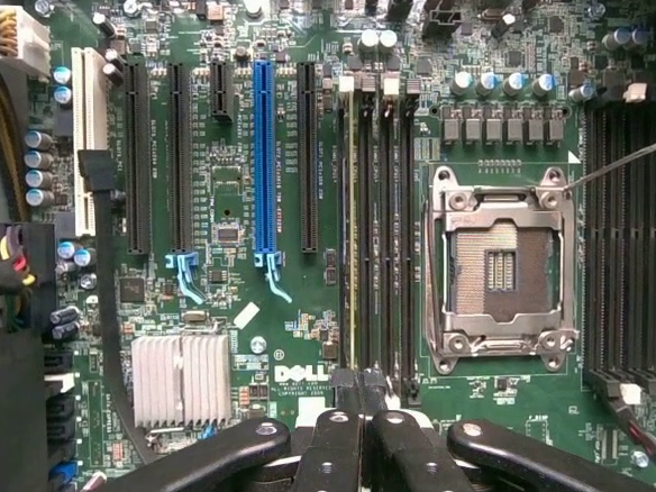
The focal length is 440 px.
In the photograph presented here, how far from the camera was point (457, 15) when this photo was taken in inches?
8.08

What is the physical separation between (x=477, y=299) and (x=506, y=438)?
127mm

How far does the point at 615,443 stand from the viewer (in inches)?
8.93

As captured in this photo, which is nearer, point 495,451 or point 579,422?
point 495,451

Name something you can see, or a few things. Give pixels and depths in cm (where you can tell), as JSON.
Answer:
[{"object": "motherboard", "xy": [229, 193], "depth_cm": 21.7}, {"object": "empty processor socket", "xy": [498, 269], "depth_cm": 21.9}, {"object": "ram", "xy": [353, 227]}]

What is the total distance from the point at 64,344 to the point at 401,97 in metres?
0.205

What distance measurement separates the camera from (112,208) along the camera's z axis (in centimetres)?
21.5

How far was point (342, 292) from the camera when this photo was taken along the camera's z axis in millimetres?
218

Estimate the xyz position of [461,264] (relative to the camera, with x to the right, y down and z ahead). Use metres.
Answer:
(0.066, 0.009, 0.218)

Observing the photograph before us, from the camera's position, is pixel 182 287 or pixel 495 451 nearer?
pixel 495 451

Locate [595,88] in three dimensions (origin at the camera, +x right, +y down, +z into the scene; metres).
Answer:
(0.135, -0.080, 0.220)

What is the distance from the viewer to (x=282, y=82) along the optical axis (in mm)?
216

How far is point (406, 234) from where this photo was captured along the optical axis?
218mm

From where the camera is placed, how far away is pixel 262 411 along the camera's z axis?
0.219m

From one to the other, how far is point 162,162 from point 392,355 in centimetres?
14.7

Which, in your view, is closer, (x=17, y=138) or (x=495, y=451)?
(x=495, y=451)

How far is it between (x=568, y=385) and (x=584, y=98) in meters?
0.145

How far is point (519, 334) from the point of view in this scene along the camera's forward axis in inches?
8.56
